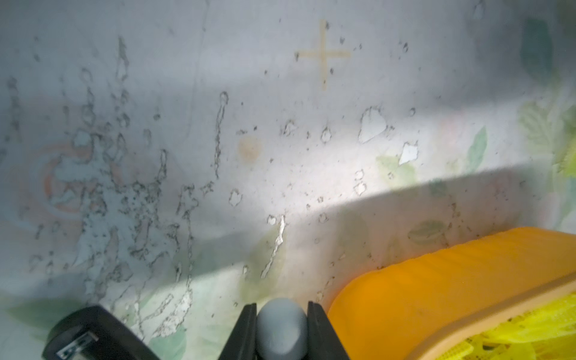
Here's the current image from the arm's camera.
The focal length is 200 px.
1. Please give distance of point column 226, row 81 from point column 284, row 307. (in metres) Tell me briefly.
Between point column 226, row 81 and point column 284, row 307, the distance is 0.101 metres.
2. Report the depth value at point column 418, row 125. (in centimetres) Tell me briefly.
The range from the camera to point column 418, row 125 is 13.5 centimetres.
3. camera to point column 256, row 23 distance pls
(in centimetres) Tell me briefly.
Point column 256, row 23 sits 9.9 centimetres from the camera.
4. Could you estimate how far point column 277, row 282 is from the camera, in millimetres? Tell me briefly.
Along the camera's viewing axis, point column 277, row 282 is 131 millimetres out.
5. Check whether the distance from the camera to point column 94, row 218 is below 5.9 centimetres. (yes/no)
no
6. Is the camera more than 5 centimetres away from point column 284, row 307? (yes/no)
yes
